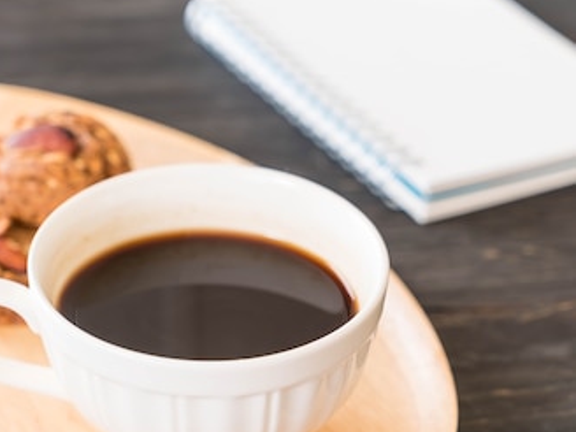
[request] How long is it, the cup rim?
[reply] roughly 9.2 centimeters
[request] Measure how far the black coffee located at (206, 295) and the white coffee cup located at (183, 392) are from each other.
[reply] roughly 5.7 centimeters
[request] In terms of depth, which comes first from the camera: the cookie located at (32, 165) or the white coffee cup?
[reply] the white coffee cup
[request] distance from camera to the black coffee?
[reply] roughly 59.0 centimeters
